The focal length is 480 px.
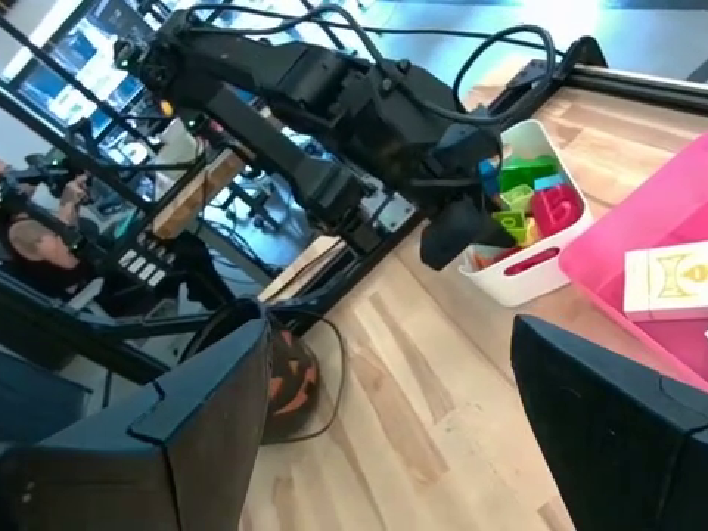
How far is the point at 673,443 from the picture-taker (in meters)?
0.060

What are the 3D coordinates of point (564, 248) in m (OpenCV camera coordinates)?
(0.201, -0.016, 0.459)

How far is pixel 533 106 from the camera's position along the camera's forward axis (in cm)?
69.5

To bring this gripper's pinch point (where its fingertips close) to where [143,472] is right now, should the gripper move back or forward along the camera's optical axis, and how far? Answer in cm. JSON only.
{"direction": "back", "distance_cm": 5.5}

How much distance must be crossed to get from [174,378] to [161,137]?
216.9 centimetres

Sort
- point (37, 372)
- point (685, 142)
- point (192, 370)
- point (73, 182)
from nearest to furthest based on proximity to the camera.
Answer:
1. point (192, 370)
2. point (685, 142)
3. point (73, 182)
4. point (37, 372)

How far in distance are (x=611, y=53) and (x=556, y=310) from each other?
1.973 meters

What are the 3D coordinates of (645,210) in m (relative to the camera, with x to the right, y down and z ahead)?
(0.273, -0.052, 0.446)

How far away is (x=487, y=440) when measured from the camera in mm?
461

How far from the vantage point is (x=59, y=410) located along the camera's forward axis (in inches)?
125.17

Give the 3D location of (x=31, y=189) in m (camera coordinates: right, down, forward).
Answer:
(-1.193, -0.281, 1.769)

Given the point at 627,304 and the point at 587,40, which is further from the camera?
the point at 587,40

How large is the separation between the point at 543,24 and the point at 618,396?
2892 mm

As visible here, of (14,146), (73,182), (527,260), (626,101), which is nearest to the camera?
(527,260)

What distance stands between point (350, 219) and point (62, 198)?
5.331ft

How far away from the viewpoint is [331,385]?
641 mm

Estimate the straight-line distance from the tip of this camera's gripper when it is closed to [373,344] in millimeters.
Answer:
533

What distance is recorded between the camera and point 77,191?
1.892 meters

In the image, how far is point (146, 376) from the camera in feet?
2.270

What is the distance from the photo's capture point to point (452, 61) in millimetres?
2854

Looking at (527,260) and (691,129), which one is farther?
(691,129)

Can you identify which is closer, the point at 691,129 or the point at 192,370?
the point at 192,370

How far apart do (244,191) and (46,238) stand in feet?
4.707

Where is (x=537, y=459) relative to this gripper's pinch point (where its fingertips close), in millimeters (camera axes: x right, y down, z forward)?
(150, 153, 312)

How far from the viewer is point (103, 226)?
188.8 cm

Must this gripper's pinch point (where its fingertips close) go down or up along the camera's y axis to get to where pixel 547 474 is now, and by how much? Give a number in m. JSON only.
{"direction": "down", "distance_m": 0.160}

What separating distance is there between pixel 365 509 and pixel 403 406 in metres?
0.114
